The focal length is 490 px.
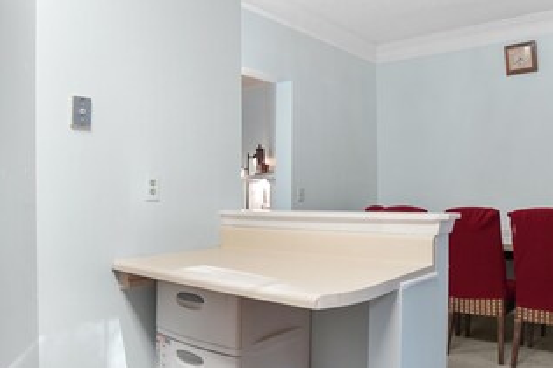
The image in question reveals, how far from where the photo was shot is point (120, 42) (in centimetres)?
204

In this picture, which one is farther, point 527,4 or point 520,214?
point 527,4

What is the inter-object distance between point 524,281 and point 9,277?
2678mm

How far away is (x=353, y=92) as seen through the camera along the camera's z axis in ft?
15.5

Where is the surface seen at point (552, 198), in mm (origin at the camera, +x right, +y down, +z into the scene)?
(2309, 130, 4006)

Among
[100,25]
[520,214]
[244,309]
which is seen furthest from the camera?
[520,214]

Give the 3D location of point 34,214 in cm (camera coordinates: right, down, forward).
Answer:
(-86, 11, 177)

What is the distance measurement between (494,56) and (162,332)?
377 centimetres

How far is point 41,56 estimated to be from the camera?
5.91 ft

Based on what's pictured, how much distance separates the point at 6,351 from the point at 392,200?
3761mm

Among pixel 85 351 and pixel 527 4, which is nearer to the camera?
pixel 85 351

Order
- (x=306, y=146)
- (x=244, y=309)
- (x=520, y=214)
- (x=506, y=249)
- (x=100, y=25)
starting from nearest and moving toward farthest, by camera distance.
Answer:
1. (x=244, y=309)
2. (x=100, y=25)
3. (x=520, y=214)
4. (x=506, y=249)
5. (x=306, y=146)

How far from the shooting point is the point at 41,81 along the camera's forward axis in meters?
1.80

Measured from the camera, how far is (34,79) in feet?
5.88

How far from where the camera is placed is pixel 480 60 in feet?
14.4

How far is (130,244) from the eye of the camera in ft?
6.74

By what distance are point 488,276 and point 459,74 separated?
88.8 inches

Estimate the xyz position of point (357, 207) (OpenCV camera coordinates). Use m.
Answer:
(0.80, 0.24, 4.77)

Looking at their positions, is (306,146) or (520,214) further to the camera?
(306,146)

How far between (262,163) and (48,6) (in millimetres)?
2881

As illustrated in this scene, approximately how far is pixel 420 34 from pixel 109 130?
3.49 meters

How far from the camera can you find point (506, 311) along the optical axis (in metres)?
2.99

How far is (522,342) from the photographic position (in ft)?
10.9
